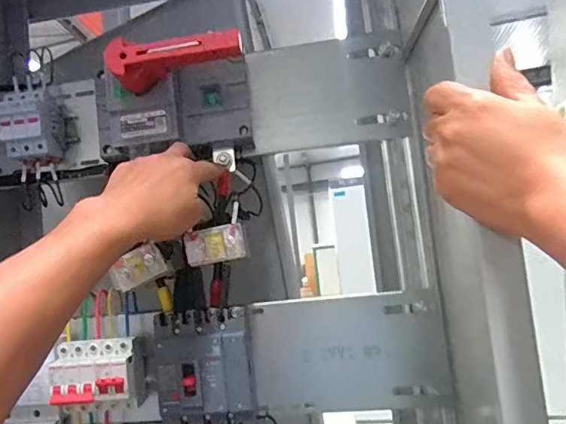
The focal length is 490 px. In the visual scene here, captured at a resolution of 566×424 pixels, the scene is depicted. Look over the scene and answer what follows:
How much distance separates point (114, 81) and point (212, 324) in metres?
0.28

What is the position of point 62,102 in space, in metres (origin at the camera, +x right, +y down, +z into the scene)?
(-0.278, -0.139, 0.602)

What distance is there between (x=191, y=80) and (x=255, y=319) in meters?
0.29

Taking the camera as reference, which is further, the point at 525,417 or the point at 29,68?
the point at 29,68

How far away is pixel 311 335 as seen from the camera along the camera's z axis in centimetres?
57.3

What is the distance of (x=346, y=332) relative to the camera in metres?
0.57

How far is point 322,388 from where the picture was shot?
0.56 m

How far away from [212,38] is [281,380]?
37.6 cm

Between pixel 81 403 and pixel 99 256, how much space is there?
234 mm

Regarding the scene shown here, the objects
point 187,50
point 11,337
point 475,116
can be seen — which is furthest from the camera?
point 187,50

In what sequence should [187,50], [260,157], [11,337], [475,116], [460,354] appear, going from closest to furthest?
[11,337], [475,116], [187,50], [460,354], [260,157]

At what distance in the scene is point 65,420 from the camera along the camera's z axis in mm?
538

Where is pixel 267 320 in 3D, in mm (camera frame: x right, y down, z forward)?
(-18, 126, 570)

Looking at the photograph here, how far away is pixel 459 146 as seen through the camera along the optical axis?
36.3 centimetres

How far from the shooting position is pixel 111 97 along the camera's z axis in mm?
525

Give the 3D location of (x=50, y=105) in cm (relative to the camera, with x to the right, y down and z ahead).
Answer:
(-27.7, -12.7, 56.7)

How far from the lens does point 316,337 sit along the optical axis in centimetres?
57.3

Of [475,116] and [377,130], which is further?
[377,130]

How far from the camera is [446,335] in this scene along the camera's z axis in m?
0.57

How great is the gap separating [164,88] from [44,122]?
0.514ft

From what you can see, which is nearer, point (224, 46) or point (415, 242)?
point (224, 46)

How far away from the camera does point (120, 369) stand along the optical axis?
0.50m

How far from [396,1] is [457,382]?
441mm
